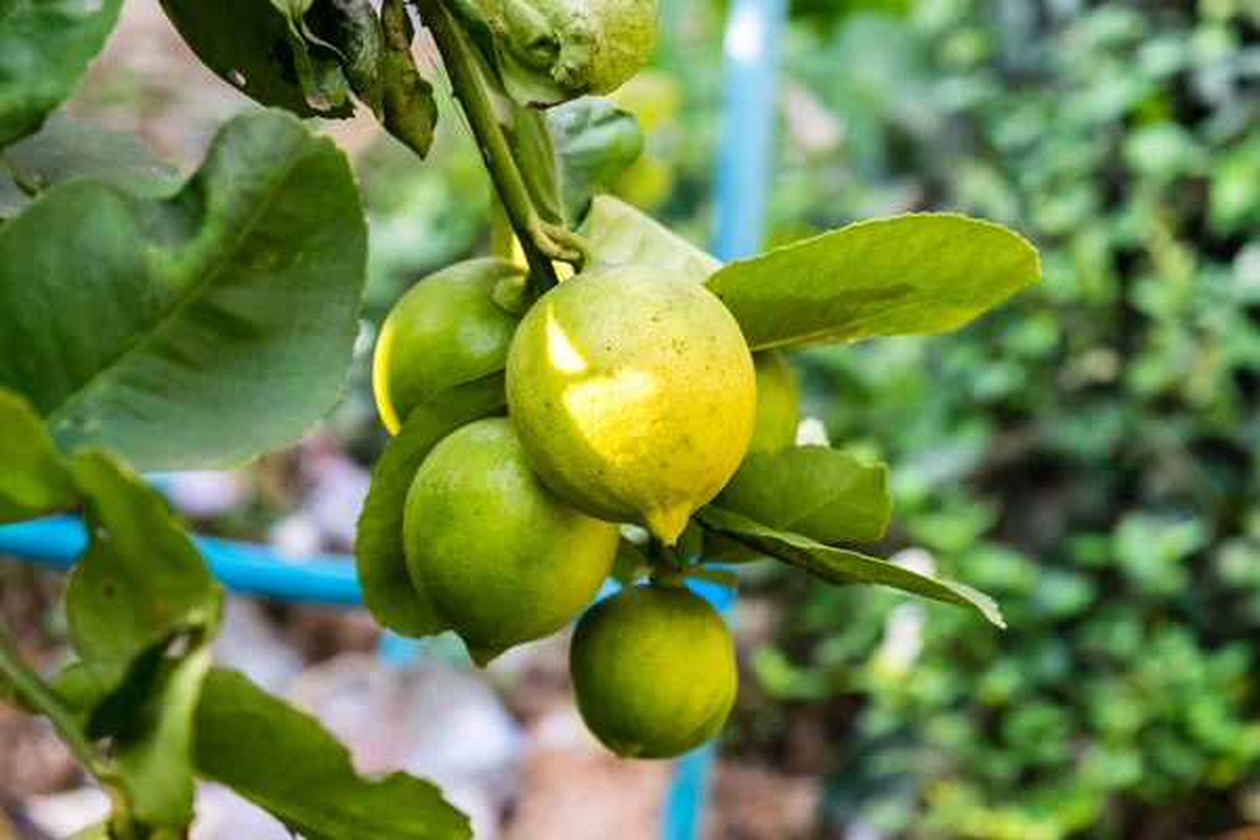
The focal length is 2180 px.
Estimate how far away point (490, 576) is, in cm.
52.2
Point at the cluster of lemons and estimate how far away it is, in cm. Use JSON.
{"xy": [580, 477], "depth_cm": 50.0}
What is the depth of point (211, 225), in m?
0.461
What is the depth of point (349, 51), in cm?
51.9
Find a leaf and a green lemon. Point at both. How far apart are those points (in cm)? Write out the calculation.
Leaf: at (876, 282), depth ≈ 52.7 cm
Green lemon: at (633, 395), depth ≈ 49.1 cm
Difference across the image ≈ 6.5 cm
Depth difference = 52.7 - 49.1 = 3.6 cm
Distance = sqrt(difference across the image^2 + depth difference^2) = sqrt(6.5^2 + 3.6^2) = 7.4 cm
